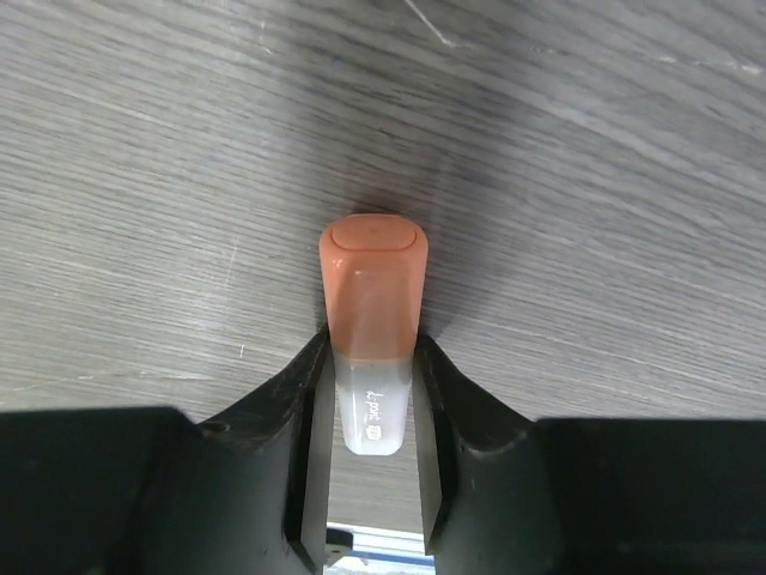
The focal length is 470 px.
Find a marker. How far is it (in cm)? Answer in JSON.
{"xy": [374, 254], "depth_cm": 10.1}
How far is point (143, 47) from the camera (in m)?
0.084
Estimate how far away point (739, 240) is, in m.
0.116
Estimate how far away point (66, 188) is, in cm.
10.7
